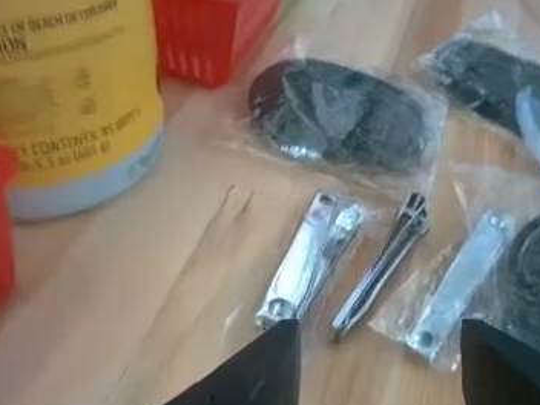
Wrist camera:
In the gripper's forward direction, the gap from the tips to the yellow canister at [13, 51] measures 0.06 m.
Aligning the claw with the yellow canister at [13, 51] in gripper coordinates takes 0.11 m to the left and 0.06 m up.
